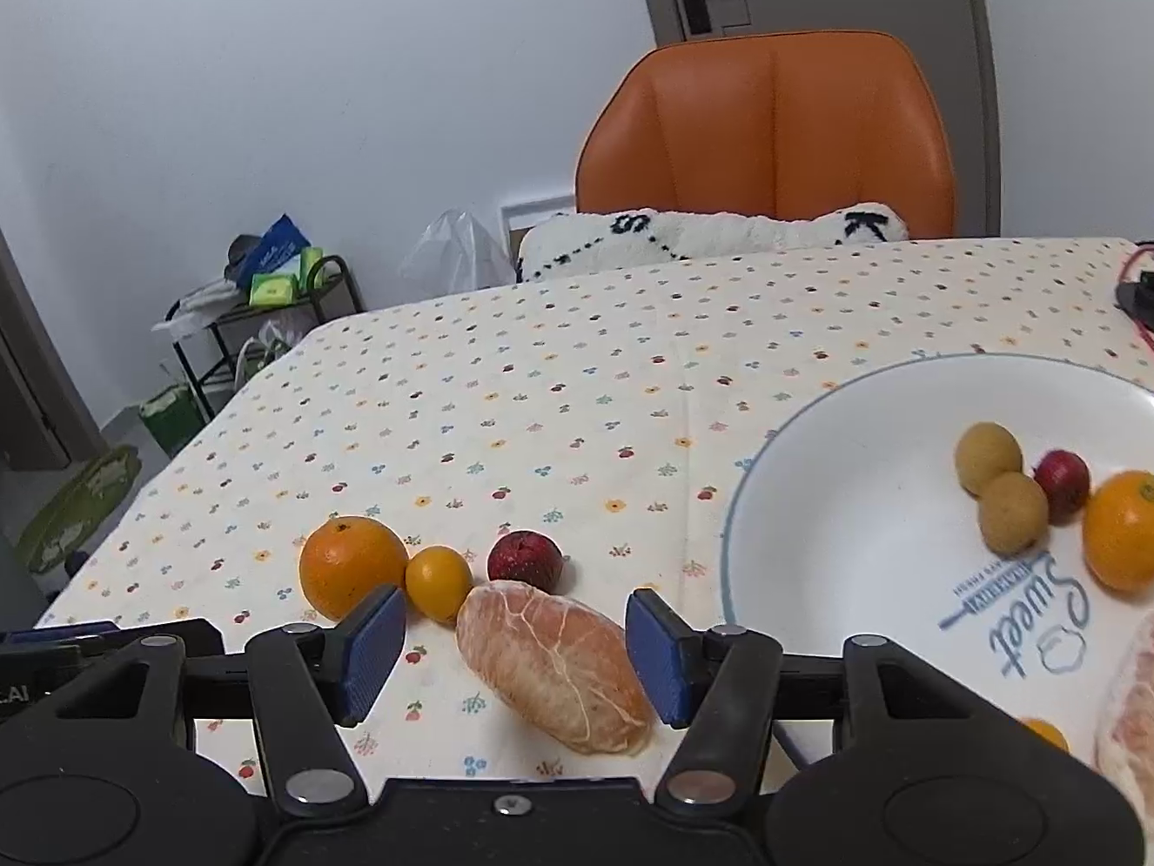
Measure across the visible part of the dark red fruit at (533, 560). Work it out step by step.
True size ≈ 2.6 cm
Opposite edges: (490, 551), (563, 567)
Apparent size = √((563 − 490)² + (567 − 551)²) = 75 px
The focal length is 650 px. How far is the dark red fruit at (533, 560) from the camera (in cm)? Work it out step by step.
Depth = focal length × true size / apparent size = 650 × 2.6 / 75 = 22.5 cm
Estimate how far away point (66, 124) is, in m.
1.741
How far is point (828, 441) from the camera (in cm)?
20.4
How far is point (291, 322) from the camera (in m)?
1.797
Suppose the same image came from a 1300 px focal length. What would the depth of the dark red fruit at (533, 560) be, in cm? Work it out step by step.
Depth = focal length × true size / apparent size = 1300 × 2.6 / 75 = 45.1 cm
